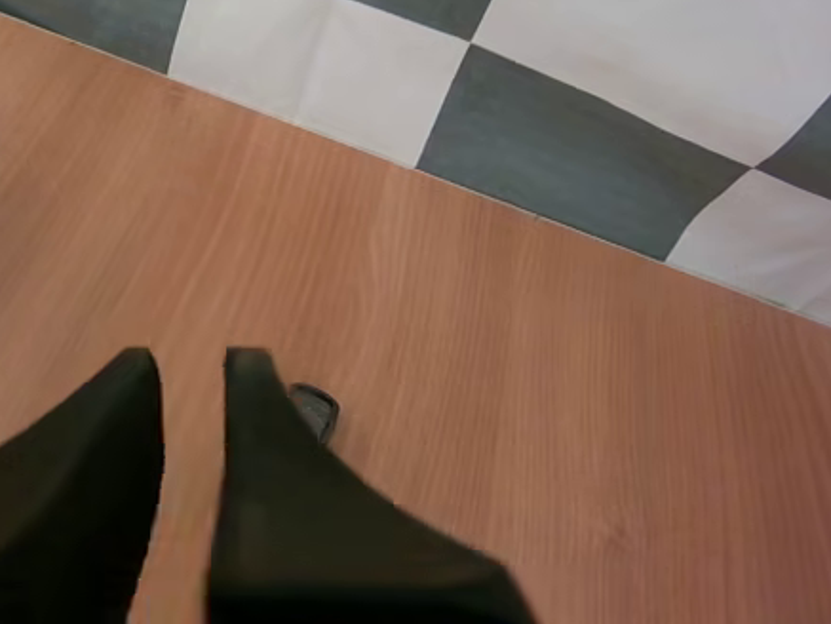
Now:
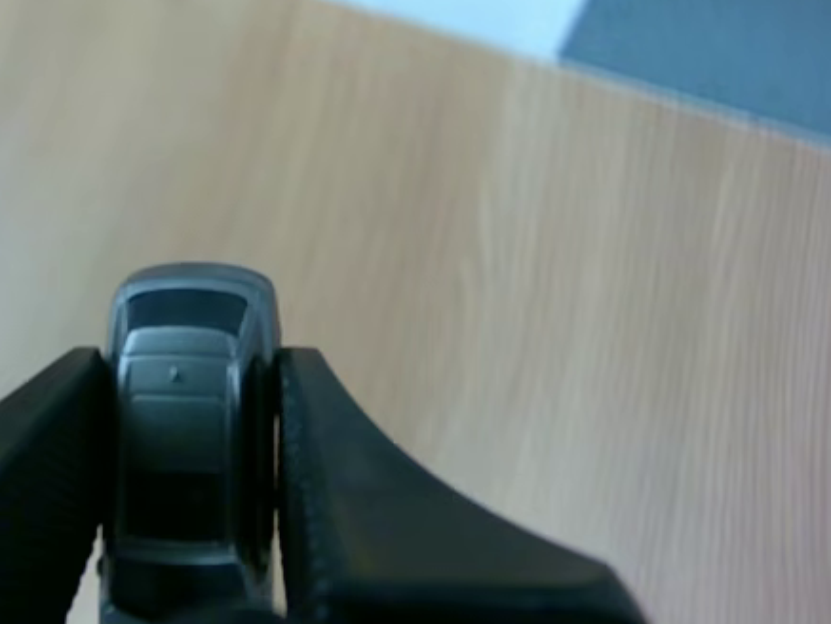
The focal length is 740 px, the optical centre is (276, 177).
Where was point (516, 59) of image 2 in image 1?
[392, 163]
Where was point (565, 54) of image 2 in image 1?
[423, 163]
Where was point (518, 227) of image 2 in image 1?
[394, 260]
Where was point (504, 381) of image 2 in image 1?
[386, 351]
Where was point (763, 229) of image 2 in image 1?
[546, 275]
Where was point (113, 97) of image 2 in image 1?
[129, 159]
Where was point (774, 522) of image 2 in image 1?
[560, 448]
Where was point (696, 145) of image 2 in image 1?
[504, 224]
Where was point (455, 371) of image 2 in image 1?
[354, 343]
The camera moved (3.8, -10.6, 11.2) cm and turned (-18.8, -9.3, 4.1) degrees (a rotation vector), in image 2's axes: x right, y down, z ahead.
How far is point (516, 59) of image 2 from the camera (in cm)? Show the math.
Same point in image 1: (392, 163)
Lens distortion: small
With the camera's turn undone = (392, 163) rotated by (18.8, 9.3, -4.1) degrees = (522, -111)
Parallax in y = -111 − 59 = -170 px
Pixels from centre = -111 − 177 = -288 px
Depth = (focal length × move down − pixels from centre × move ahead) ÷ parallax = (740 × (-10.6) − (-288) × 11.2) ÷ (-170) = (-7844 − (-3225.6)) ÷ (-170) = -4618.4 ÷ (-170) = 27.2 cm
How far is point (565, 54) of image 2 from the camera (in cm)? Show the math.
Same point in image 1: (423, 163)
Lens distortion: small
With the camera's turn undone = (423, 163) rotated by (18.8, 9.3, -4.1) degrees = (558, -115)
Parallax in y = -115 − 54 = -169 px
Pixels from centre = -115 − 177 = -292 px
Depth = (focal length × move down − pixels from centre × move ahead) ÷ parallax = (740 × (-10.6) − (-292) × 11.2) ÷ (-169) = (-7844 − (-3270.4)) ÷ (-169) = -4573.6 ÷ (-169) = 27.1 cm
